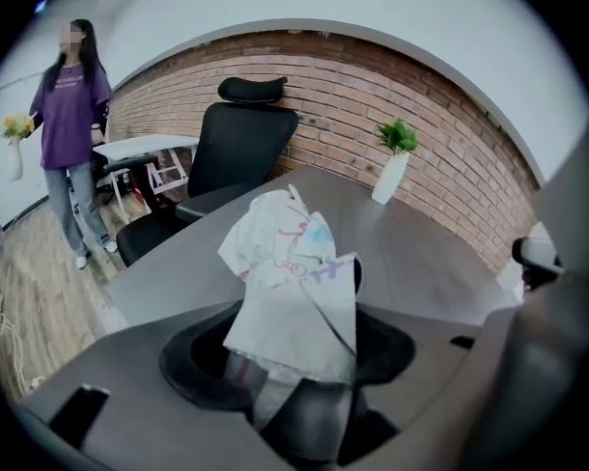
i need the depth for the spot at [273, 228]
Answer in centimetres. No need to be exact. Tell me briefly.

11 centimetres, roughly.

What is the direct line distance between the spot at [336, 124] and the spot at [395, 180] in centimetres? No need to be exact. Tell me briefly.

Roughly 39 centimetres.

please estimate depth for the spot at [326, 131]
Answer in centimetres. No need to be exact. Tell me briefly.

About 60 centimetres.

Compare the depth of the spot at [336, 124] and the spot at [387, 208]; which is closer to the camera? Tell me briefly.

That's the spot at [387, 208].

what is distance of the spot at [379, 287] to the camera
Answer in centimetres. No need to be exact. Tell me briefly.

Roughly 17 centimetres from the viewpoint.

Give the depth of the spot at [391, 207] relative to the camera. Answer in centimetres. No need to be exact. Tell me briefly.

Looks like 50 centimetres.

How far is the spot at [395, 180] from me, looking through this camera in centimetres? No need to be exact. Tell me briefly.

The camera is 44 centimetres from the spot at [395, 180].

